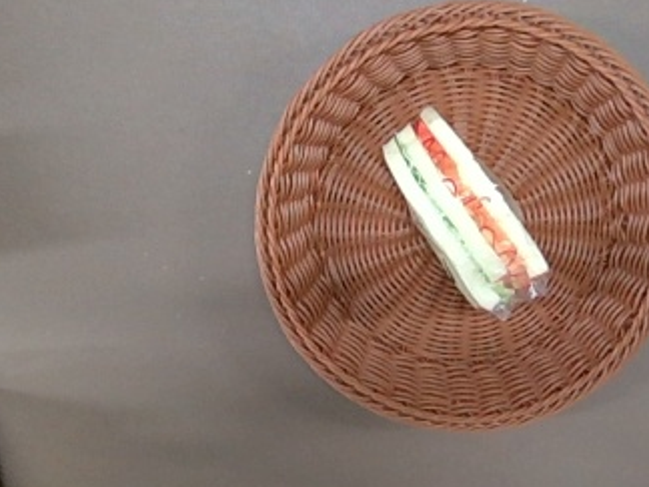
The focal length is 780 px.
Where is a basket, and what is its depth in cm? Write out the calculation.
Pixel: (557, 117)
Edge pixels: (470, 3), (470, 427)
Apparent size = 427 - 3 = 424 px
True size ≈ 29.0 cm
Depth = focal length × true size / apparent size = 780 × 29.0 / 424 = 53.3 cm
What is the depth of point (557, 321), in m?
0.591
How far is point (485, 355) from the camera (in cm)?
60.4
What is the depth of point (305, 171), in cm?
54.7
